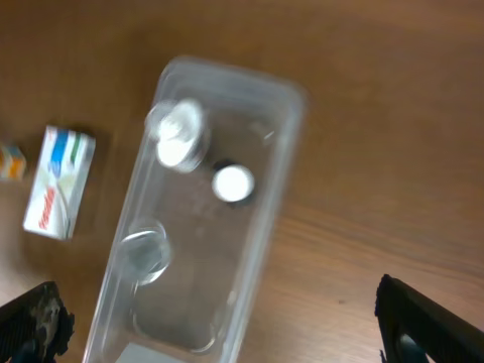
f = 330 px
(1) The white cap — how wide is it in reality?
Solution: 35 millimeters
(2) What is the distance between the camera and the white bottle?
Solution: 292 millimeters
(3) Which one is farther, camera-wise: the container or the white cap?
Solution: the container
